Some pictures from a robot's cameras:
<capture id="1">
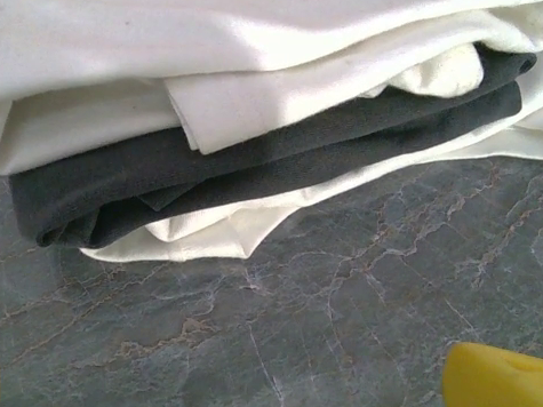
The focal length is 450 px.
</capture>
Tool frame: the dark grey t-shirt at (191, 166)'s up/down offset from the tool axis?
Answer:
1.7 cm up.
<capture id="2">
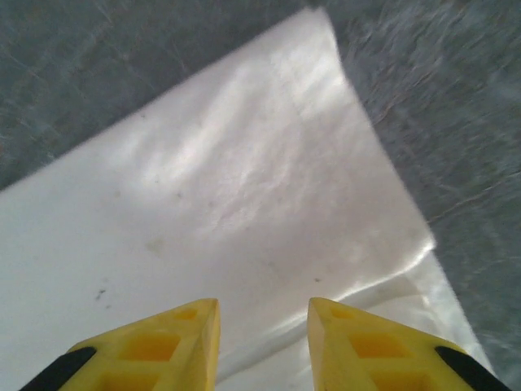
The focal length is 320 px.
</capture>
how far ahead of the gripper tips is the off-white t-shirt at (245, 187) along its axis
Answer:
6.2 cm.
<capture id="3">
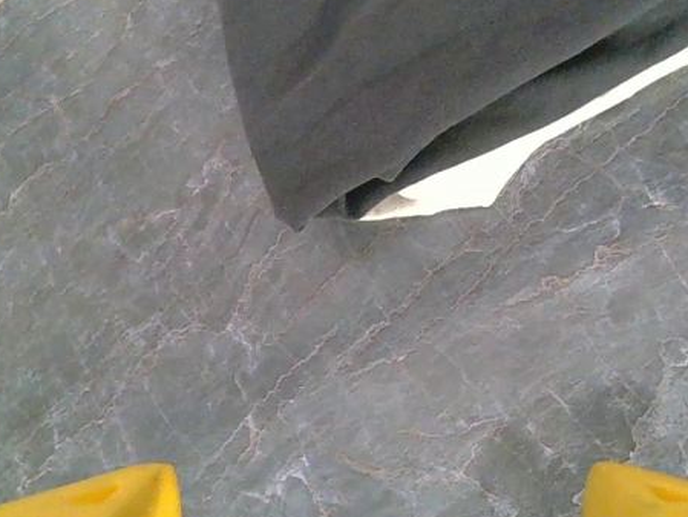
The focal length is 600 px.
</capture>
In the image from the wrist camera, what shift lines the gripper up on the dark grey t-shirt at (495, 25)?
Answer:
4.1 cm to the right, then 5.6 cm up.
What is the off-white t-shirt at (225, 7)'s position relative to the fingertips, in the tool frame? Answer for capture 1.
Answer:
0.2 cm to the right, then 6.4 cm up, then 10.4 cm forward.
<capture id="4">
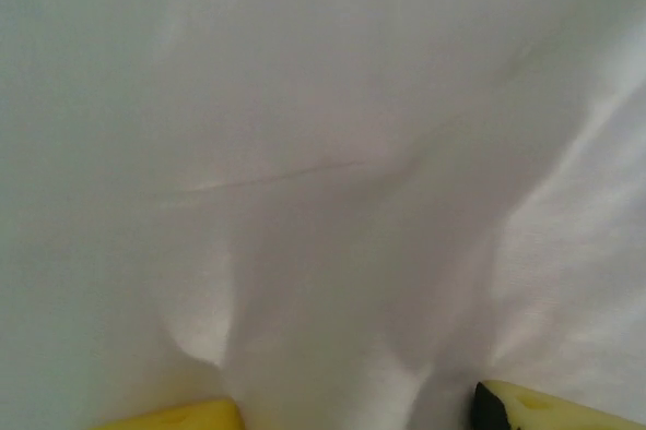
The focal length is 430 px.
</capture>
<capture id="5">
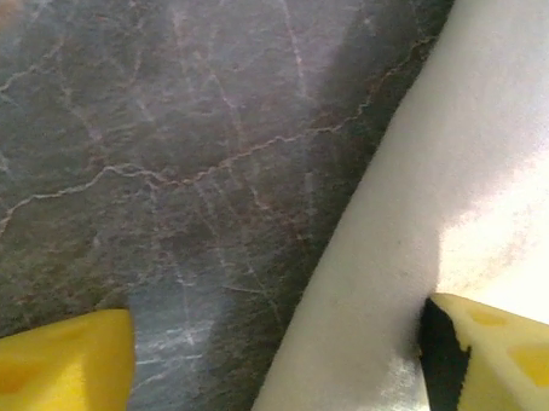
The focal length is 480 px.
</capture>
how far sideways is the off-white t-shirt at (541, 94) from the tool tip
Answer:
5.5 cm to the right.
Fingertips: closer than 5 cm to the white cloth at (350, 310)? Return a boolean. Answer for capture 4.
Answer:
True
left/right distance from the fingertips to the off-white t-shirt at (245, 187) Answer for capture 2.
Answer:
0.9 cm to the left.
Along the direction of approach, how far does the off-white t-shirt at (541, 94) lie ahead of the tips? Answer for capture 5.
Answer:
2.5 cm.
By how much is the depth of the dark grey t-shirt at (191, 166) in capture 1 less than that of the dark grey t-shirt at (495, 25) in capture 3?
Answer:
6.2 cm.
